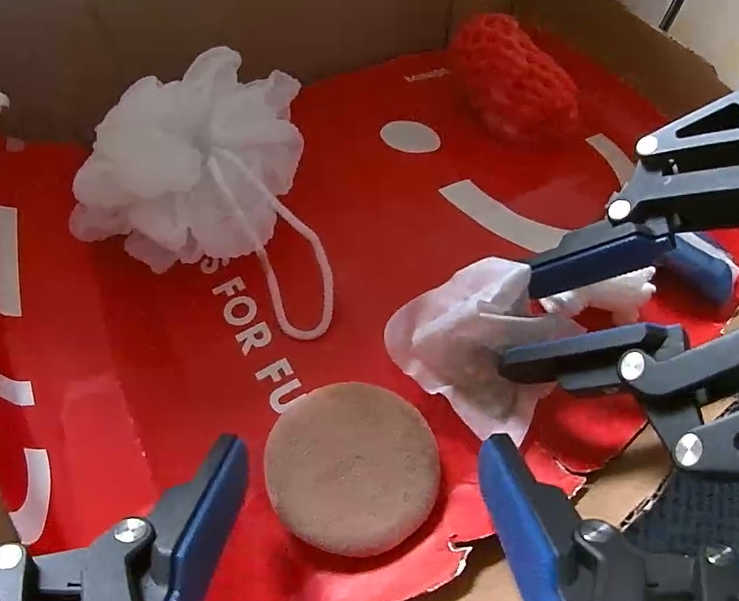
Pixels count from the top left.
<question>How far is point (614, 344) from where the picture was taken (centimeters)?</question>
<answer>About 10.9cm.</answer>
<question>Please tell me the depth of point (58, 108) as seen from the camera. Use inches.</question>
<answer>About 6.8in.</answer>
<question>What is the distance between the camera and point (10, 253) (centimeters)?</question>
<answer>About 13.5cm.</answer>
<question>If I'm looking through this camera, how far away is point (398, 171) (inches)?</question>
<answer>About 8.4in.</answer>
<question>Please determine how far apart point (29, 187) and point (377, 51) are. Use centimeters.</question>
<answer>About 21.7cm.</answer>
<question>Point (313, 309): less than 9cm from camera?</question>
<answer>No.</answer>
